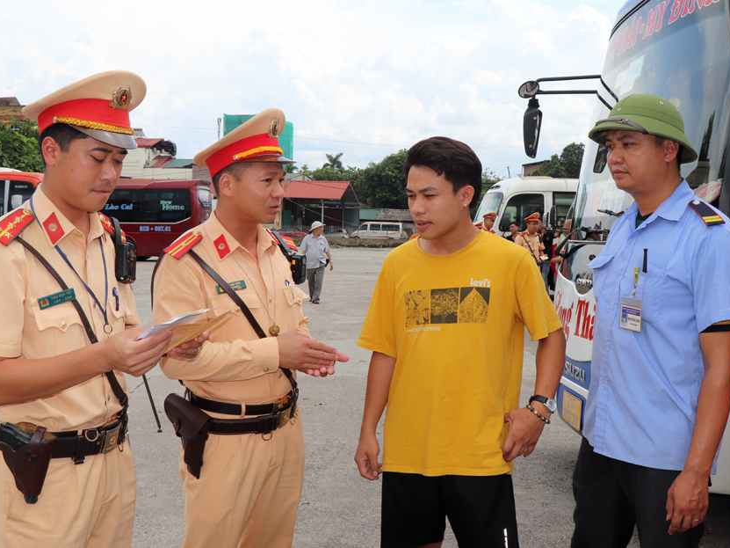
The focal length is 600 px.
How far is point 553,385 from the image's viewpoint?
6.94ft

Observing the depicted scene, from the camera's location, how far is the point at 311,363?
2124 mm

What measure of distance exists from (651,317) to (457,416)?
74 centimetres

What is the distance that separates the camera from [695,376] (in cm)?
196

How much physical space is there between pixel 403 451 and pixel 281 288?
78 cm

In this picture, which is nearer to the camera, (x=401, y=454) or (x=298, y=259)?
(x=401, y=454)

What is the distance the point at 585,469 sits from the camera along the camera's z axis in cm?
227

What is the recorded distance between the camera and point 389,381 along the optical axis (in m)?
2.33

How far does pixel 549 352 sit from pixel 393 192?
165 feet

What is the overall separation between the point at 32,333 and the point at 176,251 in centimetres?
57

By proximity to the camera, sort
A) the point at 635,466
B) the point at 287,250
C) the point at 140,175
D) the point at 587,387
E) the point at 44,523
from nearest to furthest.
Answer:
the point at 44,523 → the point at 635,466 → the point at 287,250 → the point at 587,387 → the point at 140,175

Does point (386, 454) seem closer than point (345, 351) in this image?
Yes

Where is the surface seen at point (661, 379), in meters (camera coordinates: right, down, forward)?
(0.99, 0.35, 1.99)

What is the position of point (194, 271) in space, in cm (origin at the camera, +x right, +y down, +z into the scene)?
(-62, -1, 220)

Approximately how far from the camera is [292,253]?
272 cm

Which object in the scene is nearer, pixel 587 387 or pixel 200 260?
pixel 200 260

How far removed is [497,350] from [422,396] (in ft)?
1.02

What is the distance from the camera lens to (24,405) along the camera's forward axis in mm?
1754

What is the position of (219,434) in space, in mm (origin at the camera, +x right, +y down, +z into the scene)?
(-520, 574, 2171)

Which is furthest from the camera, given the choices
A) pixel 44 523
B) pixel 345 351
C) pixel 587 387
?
pixel 345 351

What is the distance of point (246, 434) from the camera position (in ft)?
7.17

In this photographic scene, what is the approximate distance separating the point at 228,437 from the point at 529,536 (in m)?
1.99

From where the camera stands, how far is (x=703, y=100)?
9.93 ft
